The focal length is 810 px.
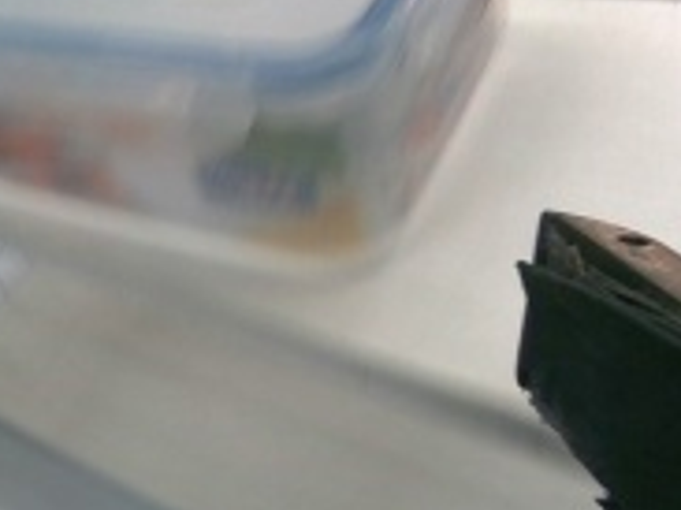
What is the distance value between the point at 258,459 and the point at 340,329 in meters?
0.209

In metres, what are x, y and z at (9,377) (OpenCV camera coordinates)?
(-0.187, 0.071, 0.437)

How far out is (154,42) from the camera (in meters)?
0.168

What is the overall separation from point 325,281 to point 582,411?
0.111 m

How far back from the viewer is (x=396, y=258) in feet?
0.690

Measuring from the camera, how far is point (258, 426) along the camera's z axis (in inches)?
15.62

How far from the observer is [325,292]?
0.202 meters

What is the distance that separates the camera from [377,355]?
0.632 ft

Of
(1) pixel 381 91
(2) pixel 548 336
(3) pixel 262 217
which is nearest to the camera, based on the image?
(2) pixel 548 336

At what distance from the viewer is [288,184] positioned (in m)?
0.183

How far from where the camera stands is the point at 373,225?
19.7 centimetres

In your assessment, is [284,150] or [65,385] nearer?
[284,150]

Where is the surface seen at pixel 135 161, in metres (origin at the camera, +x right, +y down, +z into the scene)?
(-0.051, -0.023, 0.197)

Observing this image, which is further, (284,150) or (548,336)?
(284,150)

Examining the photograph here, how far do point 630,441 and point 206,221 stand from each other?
13.5 centimetres

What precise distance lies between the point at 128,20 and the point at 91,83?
1.7 cm

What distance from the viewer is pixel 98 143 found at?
0.196 metres

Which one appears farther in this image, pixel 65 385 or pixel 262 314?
pixel 65 385

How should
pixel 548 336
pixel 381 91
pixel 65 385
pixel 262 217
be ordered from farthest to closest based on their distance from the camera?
pixel 65 385
pixel 262 217
pixel 381 91
pixel 548 336

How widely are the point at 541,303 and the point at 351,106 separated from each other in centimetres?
7.0

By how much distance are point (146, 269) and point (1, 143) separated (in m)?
0.058

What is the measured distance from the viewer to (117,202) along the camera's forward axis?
216 millimetres

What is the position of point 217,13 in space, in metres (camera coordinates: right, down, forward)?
(-0.026, -0.052, 0.171)
